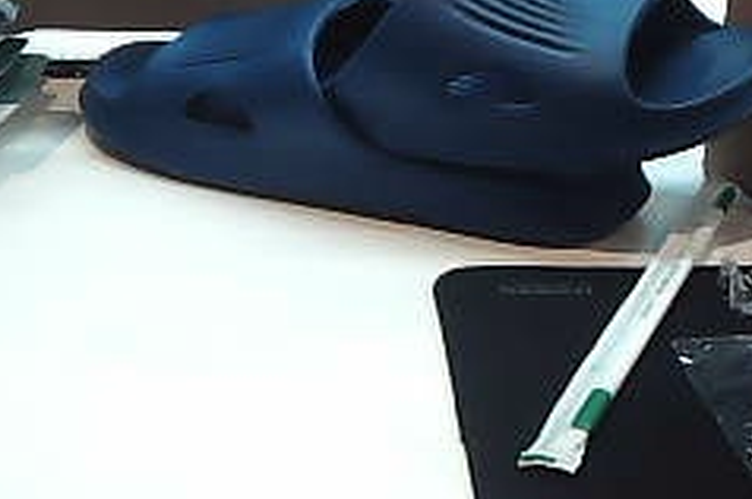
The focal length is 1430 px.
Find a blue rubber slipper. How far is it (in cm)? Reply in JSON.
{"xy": [519, 58], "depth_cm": 56.5}
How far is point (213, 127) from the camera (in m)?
0.622
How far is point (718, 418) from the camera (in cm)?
46.2
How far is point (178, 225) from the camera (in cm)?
59.5
